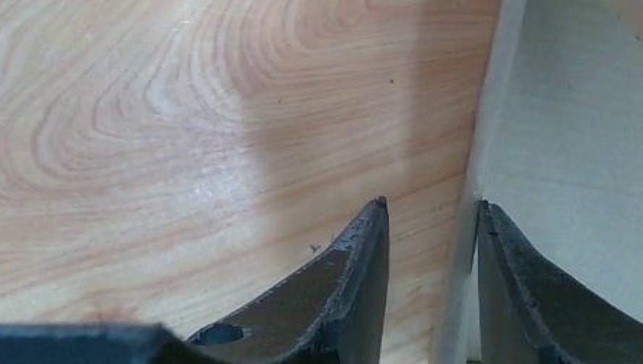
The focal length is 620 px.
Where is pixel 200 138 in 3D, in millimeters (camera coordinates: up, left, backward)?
(12, 30, -168)

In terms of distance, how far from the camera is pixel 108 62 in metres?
0.164

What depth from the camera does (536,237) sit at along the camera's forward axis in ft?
0.576

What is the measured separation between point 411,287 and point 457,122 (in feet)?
0.160

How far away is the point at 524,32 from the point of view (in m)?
0.163

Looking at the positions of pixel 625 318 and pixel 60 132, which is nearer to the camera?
pixel 625 318

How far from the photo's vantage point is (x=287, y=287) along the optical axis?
0.318 feet

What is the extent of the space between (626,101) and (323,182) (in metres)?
0.089

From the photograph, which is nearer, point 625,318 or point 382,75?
point 625,318

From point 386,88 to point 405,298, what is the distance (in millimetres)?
60

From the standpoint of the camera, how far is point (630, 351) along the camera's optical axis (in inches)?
2.55

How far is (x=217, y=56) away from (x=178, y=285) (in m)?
0.062

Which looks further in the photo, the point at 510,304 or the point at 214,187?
the point at 214,187

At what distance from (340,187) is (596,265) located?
8.1 centimetres

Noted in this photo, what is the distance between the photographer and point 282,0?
16.1 centimetres

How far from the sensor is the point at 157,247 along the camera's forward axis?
0.571 ft

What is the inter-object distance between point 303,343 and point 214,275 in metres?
0.106

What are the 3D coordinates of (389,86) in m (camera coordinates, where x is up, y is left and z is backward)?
(0.026, -0.019, -0.166)

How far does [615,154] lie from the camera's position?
0.169m

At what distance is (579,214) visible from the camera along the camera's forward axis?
17.4 centimetres

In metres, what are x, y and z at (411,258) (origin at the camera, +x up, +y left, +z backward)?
(-0.022, -0.026, -0.176)
